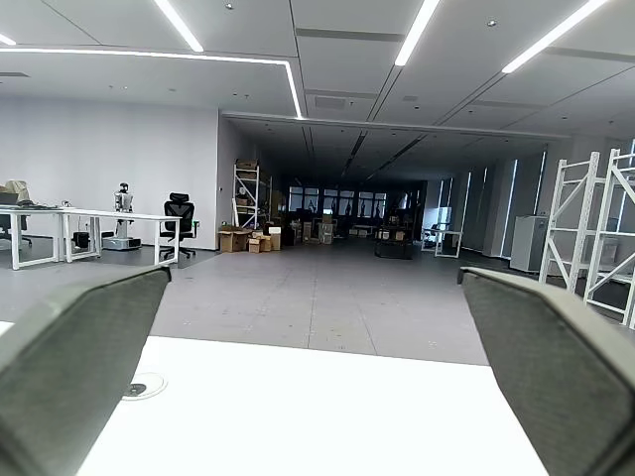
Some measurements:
Which sits closer to the camera, point (454, 392) or point (466, 423), in this frame?
Point (466, 423).
Looking at this photo, what's the depth of point (250, 358)?
Around 452 millimeters.
Is point (287, 360) nearer the camera than point (79, 396), or is it the reverse?
Point (79, 396).
Which is more close to camera, point (197, 398) or point (69, 321)?
Point (69, 321).
Can you measure point (454, 392) to point (79, 396)?
Around 432 millimeters.
